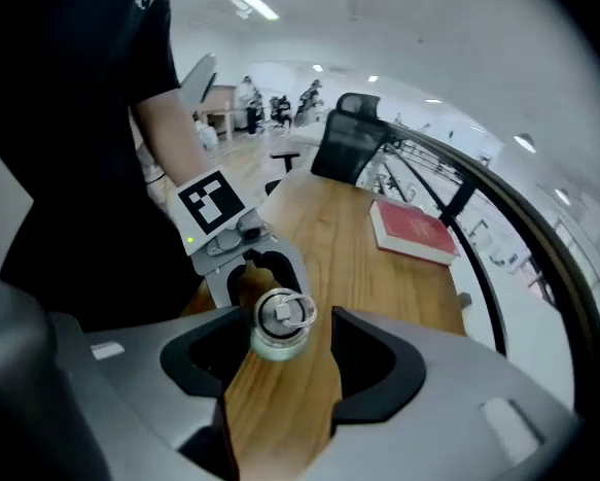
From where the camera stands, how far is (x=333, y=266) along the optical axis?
0.319 meters

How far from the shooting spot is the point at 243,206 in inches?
5.94

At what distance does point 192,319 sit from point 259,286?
0.217 m

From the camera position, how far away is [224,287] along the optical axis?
0.152 m

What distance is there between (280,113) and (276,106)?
223 mm

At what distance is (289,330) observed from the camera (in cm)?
11.6

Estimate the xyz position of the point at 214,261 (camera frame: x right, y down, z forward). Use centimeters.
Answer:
(-9.2, 2.3, 15.3)

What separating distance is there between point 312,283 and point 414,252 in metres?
0.289

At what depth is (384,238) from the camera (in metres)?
0.356

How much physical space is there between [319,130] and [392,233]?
1.389 metres

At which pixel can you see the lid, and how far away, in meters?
(285, 313), 0.114 meters

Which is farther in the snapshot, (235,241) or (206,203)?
(235,241)

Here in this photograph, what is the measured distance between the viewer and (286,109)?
315.7 centimetres

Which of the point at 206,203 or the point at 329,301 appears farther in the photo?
the point at 329,301

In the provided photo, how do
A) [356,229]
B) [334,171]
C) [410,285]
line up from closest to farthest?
[410,285] → [356,229] → [334,171]

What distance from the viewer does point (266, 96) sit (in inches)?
115.87

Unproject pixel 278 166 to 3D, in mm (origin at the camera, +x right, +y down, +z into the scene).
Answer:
(-313, -1097, 2119)

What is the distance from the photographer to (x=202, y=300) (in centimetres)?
22.4
